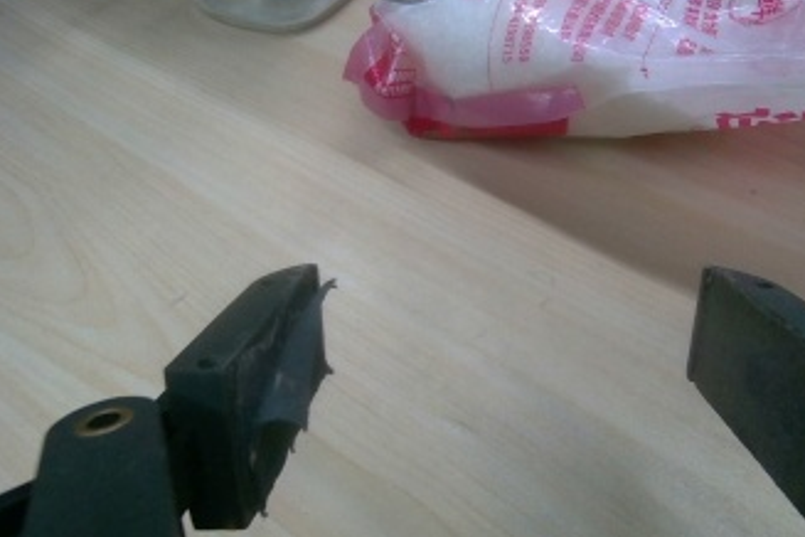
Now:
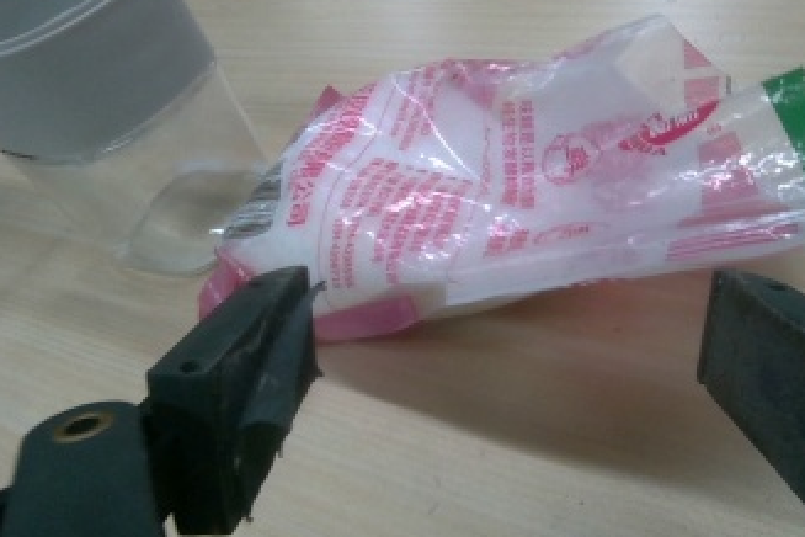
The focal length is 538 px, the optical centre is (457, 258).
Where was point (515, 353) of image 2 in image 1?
[644, 189]
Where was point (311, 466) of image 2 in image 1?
[426, 242]
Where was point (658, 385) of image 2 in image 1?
[787, 247]
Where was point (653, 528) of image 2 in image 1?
hidden
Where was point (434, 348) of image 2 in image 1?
[561, 168]
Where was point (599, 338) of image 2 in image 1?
[732, 195]
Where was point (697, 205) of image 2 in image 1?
out of view
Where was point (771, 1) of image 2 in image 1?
out of view
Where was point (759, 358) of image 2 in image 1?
on the gripper
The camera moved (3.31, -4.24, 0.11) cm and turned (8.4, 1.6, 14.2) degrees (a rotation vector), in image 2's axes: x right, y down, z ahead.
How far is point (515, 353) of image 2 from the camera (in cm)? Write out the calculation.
In image 1: (644, 189)
Lens distortion: small
Corrected for the turn = (644, 189) rotated by (-8.4, -1.6, -14.2) degrees = (613, 227)
Parallax in y = 227 − 353 = -126 px
Pixels from centre = 227 − 258 = -31 px
Depth = (focal length × move down − pixels from centre × move ahead) / parallax = (538 × (-4.24) − (-31) × 0.11) / (-126) = (-2281.12 − (-3.41)) / (-126) = -2277.71 / (-126) = 18.1 cm
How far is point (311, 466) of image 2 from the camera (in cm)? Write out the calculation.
In image 1: (426, 242)
Lens distortion: small
Corrected for the turn = (426, 242) rotated by (-8.4, -1.6, -14.2) degrees = (418, 330)
Parallax in y = 330 − 466 = -136 px
Pixels from centre = 330 − 258 = 72 px
Depth = (focal length × move down − pixels from centre × move ahead) / parallax = (538 × (-4.24) − 72 × 0.11) / (-136) = (-2281.12 − 7.92) / (-136) = -2289.04 / (-136) = 16.8 cm
